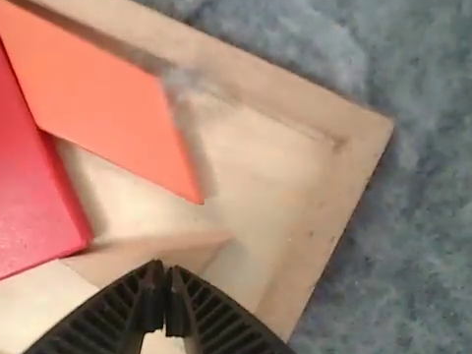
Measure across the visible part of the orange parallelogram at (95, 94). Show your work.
Real size: about 2.6 cm
Edge pixels: (72, 141), (115, 55)
Apparent size = sqrt((115 - 72)^2 + (141 - 55)^2) = 96 px
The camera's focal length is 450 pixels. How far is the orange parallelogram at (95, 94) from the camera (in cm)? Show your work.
Distance from the camera = focal length * real size / apparent size = 450 * 2.6 / 96 = 12.2 cm
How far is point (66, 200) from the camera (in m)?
0.12
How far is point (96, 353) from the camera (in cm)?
9.1
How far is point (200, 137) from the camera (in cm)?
12.7
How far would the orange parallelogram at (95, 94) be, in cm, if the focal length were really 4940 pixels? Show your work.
Distance from the camera = focal length * real size / apparent size = 4940 * 2.6 / 96 = 133.8 cm
